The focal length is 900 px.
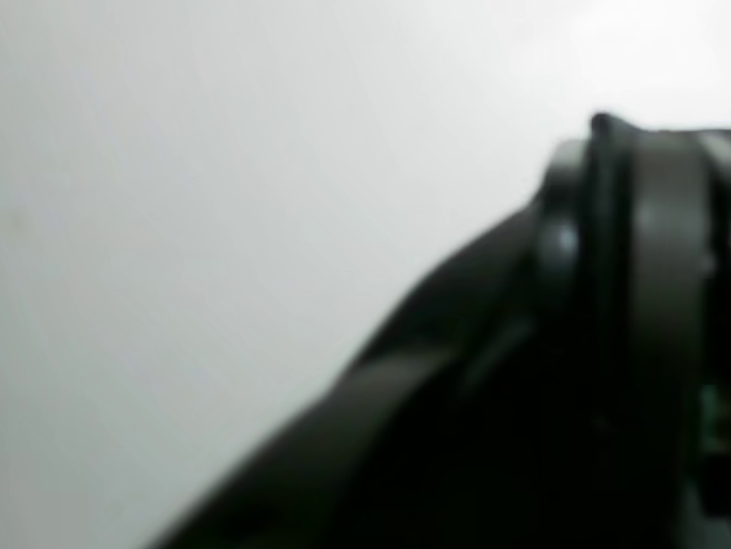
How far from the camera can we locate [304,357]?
16.6 cm

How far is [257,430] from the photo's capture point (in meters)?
0.167

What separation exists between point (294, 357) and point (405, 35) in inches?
2.40

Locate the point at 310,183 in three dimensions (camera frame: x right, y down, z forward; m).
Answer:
(-0.008, -0.016, 0.169)

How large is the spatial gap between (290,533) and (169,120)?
12.2cm

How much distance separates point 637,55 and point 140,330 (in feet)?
0.328

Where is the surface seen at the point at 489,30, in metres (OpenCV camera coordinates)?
(0.023, -0.045, 0.166)

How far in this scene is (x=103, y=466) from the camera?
0.171 meters

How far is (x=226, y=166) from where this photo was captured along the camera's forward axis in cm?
17.3

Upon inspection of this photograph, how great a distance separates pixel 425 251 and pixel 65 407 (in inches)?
2.56

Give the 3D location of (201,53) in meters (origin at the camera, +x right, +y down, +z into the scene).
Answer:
(-0.027, -0.040, 0.176)

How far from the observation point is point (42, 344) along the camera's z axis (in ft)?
0.575

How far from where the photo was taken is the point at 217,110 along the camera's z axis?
6.85 inches

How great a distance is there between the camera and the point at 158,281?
17.3 centimetres

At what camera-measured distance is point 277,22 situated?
0.174 m

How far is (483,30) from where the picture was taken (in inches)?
6.55

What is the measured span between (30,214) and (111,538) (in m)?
0.057
